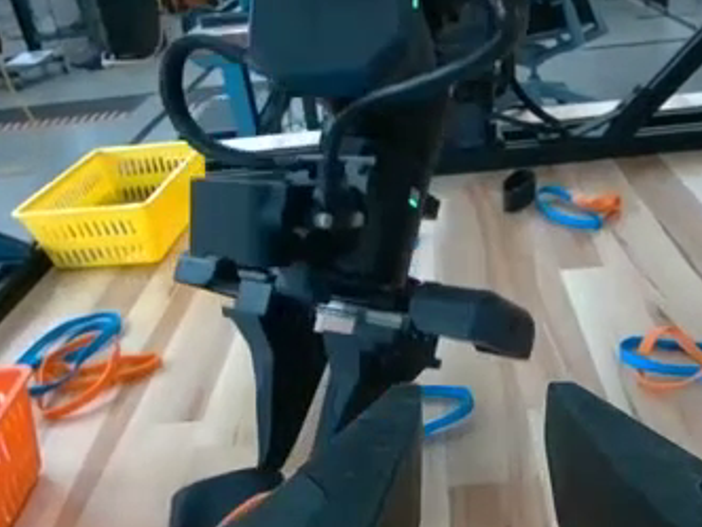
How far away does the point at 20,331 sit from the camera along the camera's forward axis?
20.24 inches

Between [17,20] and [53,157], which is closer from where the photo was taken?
[53,157]

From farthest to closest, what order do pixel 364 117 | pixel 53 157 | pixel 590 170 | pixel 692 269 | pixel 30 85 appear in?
pixel 30 85, pixel 53 157, pixel 590 170, pixel 692 269, pixel 364 117

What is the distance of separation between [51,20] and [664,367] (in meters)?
6.30

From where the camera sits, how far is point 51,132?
441.2 cm

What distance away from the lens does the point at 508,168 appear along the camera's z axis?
2.136 feet

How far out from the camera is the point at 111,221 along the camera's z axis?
1.826 ft

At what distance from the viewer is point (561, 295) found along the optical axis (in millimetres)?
445

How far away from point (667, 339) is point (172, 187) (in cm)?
41.2

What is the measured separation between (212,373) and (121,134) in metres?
3.98

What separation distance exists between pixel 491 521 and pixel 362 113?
18.2 centimetres

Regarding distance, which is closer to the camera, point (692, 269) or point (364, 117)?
point (364, 117)

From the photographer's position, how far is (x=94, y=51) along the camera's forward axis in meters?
5.85

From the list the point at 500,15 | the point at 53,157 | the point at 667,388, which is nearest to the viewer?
the point at 500,15

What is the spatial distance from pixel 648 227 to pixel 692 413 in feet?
0.70

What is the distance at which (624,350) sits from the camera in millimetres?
369

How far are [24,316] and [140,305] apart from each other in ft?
0.29

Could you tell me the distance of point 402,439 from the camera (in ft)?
0.27

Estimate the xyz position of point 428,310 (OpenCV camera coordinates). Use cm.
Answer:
(3.0, 1.8, 25.8)

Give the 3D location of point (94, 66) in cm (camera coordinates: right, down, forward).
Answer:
(-202.0, -155.9, 578.6)

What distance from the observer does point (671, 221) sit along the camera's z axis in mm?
511

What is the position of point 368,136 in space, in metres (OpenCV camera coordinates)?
(0.008, -0.049, 0.269)

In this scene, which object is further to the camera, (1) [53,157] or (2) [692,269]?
(1) [53,157]
